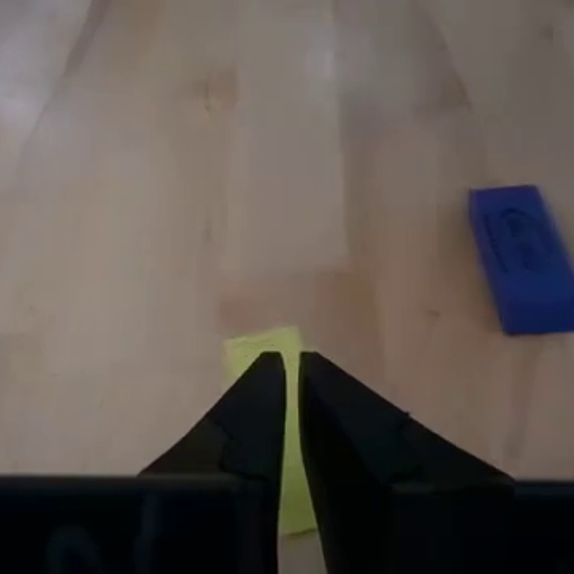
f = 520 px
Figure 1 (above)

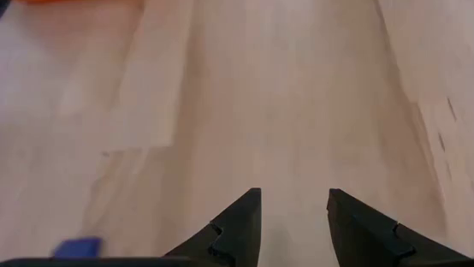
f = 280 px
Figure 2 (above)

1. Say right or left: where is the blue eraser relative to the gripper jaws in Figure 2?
left
